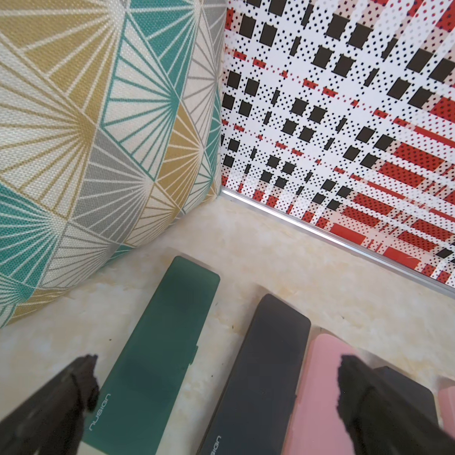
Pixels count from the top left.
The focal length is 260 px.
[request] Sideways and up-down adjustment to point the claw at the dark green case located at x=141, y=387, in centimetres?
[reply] left 7.0, then down 15.3
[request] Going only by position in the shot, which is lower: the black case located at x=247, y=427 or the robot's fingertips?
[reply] the black case located at x=247, y=427
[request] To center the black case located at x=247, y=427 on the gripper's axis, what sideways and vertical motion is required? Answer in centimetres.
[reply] right 3.2, then down 18.4
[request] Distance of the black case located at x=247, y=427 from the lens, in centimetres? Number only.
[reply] 24.4
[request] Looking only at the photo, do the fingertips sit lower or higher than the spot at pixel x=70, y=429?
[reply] higher
